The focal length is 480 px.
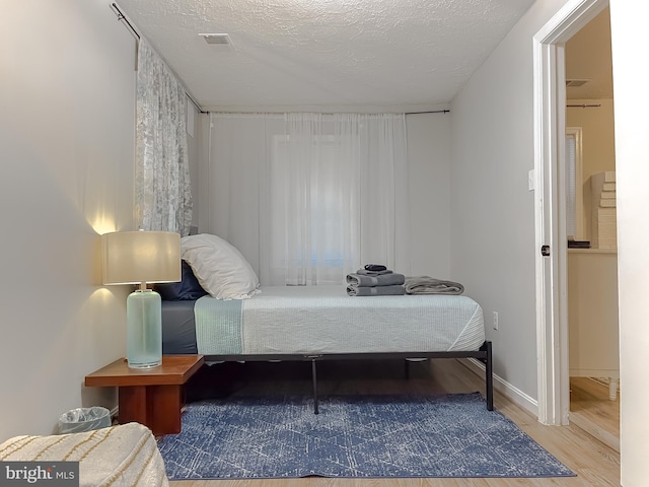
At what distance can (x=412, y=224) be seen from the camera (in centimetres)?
487

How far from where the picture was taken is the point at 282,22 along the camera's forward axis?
117 inches

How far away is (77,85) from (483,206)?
9.42 ft

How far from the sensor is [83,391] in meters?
2.35

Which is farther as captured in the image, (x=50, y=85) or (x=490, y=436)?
(x=490, y=436)

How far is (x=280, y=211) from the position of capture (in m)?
4.73

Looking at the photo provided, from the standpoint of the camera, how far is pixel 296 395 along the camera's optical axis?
10.5 feet

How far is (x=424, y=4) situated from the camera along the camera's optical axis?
2787 mm

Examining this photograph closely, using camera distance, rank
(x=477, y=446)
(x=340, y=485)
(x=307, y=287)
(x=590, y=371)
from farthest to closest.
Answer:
1. (x=307, y=287)
2. (x=590, y=371)
3. (x=477, y=446)
4. (x=340, y=485)

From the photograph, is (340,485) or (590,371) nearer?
(340,485)

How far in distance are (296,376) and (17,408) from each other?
7.12 ft

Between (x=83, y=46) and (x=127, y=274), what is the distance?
1145 mm

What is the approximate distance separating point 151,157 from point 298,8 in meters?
1.33

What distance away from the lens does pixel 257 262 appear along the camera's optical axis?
4.73m

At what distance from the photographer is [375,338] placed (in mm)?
2873

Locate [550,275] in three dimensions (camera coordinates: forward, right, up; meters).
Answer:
(2.64, 1.25, -0.18)

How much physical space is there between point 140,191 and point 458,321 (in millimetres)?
2143

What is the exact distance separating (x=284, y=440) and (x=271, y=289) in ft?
5.45

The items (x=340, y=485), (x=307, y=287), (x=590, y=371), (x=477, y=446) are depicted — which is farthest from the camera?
(x=307, y=287)

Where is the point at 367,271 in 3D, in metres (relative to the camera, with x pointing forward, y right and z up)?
(3.38, 0.31, -0.20)

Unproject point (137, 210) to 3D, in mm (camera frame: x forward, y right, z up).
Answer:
(3006, -1183, 208)

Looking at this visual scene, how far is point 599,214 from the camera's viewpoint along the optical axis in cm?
443

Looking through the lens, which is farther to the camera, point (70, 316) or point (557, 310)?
point (557, 310)
